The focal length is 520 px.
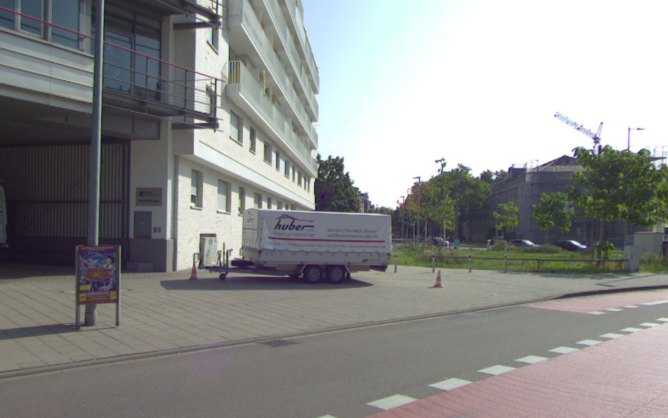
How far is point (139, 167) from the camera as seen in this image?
17.2m

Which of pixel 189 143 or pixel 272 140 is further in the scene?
pixel 272 140

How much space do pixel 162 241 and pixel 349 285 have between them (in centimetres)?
653

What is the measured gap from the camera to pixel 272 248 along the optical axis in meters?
14.6

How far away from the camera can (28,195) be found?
17.8 meters

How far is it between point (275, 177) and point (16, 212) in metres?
17.0

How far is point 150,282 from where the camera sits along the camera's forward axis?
43.8ft

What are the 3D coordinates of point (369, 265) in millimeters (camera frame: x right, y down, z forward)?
(1038, 1670, 16114)

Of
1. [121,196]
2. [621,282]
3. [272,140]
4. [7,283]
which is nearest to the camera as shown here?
[7,283]

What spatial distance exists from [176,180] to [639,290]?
15.2m

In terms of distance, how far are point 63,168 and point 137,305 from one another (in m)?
10.1

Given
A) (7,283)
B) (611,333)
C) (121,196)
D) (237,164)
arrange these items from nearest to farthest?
(611,333), (7,283), (121,196), (237,164)

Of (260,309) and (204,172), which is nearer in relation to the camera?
(260,309)

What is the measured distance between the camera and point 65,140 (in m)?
17.2

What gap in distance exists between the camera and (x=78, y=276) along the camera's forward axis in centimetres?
765

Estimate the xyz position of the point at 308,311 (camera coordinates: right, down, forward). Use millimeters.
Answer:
(-528, 1986, 10485)

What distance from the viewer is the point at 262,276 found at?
1602cm

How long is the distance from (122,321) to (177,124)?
10.2 m

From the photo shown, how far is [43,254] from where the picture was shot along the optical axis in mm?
17490

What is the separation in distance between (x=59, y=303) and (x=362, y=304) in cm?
633

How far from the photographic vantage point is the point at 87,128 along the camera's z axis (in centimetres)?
1750

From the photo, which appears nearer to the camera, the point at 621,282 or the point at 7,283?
the point at 7,283

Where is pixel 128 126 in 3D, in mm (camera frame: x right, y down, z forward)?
(-6549, -2526, 16113)
